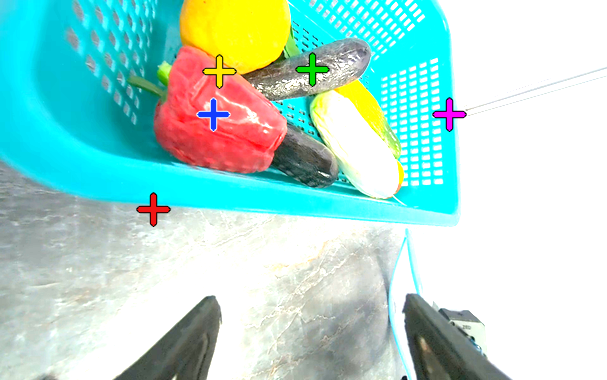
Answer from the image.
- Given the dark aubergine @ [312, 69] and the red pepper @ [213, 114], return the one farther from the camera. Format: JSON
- {"estimate": "dark aubergine"}
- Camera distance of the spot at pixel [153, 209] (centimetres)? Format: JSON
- {"estimate_cm": 15.5}
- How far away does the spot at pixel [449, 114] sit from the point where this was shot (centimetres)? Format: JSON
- {"estimate_cm": 27.5}
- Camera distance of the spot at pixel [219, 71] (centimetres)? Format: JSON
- {"estimate_cm": 10.8}
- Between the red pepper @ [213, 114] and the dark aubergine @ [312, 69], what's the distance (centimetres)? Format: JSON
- {"estimate_cm": 12.5}
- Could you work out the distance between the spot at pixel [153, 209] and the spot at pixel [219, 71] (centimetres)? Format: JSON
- {"estimate_cm": 10.8}
